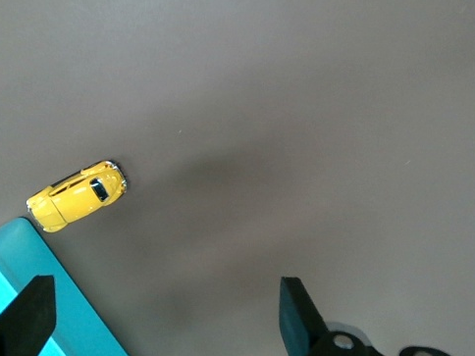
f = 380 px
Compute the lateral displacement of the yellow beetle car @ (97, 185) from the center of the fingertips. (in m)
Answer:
Left: 0.090 meters.
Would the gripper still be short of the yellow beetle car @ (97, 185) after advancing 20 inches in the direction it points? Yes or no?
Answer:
No.
